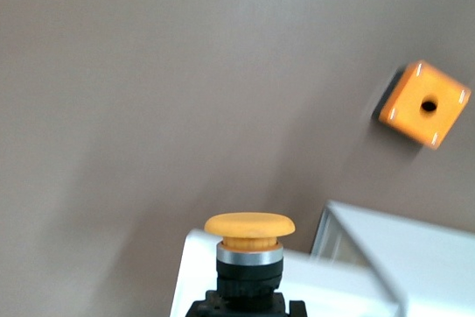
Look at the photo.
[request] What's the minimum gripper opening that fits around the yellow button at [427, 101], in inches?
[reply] 3.4 in
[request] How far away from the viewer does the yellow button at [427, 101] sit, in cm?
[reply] 41.8 cm
